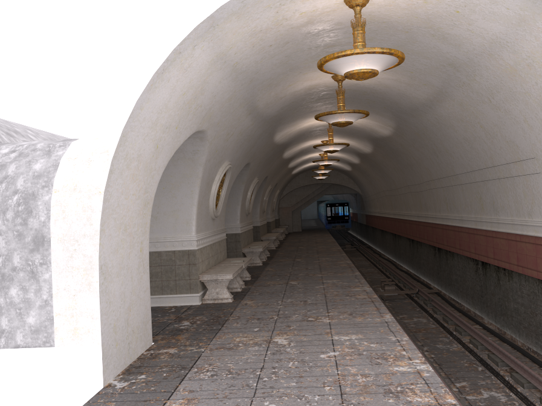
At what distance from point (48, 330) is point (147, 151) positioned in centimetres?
278

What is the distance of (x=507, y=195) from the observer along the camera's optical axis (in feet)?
30.8

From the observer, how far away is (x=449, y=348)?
995 centimetres

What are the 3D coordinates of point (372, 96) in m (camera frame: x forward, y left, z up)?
(11.39, -2.17, 2.29)

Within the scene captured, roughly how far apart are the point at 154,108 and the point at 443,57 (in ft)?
14.4

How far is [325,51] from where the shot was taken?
816cm

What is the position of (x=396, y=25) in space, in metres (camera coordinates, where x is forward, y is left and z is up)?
(7.02, -1.65, 2.35)

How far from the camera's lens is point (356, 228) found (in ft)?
142

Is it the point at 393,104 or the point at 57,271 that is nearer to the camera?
the point at 57,271

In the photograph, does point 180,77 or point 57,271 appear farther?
point 57,271

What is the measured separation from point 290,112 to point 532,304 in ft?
20.8

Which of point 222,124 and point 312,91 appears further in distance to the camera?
point 312,91

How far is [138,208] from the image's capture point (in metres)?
6.27

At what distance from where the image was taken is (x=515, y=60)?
6.53 meters

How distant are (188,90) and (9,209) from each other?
288 cm

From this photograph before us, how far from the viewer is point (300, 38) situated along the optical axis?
7228 millimetres

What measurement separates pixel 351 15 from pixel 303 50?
1255 mm

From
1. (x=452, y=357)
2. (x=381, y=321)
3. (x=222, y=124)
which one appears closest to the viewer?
(x=381, y=321)

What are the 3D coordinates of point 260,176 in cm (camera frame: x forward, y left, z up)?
(1802, 34, 90)

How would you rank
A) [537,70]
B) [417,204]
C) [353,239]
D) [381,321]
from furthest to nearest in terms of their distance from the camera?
[353,239]
[417,204]
[381,321]
[537,70]

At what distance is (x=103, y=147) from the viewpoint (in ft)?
24.5

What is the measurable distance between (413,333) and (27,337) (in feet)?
24.6

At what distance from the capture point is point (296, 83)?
969cm
